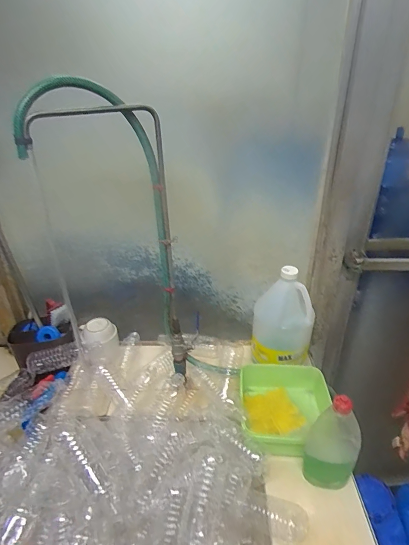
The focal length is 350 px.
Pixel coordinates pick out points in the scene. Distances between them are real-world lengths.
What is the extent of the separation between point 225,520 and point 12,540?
14.08 inches

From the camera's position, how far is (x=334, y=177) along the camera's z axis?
782 millimetres

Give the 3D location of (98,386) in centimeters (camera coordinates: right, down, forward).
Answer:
(-26.0, 27.8, 86.0)

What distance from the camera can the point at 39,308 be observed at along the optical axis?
0.994m

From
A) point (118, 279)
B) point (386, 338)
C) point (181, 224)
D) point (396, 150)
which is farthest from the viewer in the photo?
point (396, 150)

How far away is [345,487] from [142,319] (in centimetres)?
63.5

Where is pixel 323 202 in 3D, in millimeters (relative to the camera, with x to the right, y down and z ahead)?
(278, -163, 819)

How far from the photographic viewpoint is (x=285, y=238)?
907 millimetres

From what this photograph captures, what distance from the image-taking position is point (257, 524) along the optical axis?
1.977 feet

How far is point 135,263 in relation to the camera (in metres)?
0.917

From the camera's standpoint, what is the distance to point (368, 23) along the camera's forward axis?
2.080 ft

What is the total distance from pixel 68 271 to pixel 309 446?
714 mm

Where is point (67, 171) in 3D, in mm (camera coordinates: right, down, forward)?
(-290, -214, 741)

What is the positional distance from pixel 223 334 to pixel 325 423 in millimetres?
450

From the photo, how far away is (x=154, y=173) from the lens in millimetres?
699

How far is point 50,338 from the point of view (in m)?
0.926

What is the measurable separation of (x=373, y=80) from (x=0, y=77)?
0.676m

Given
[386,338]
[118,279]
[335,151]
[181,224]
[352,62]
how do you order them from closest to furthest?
[352,62] → [335,151] → [181,224] → [118,279] → [386,338]

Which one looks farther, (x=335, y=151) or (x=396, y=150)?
(x=396, y=150)

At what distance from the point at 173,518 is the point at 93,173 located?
0.674 m

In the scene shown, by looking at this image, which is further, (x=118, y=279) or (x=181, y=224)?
(x=118, y=279)

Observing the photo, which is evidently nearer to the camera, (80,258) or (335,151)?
(335,151)

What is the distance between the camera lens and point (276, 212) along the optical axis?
0.881 m
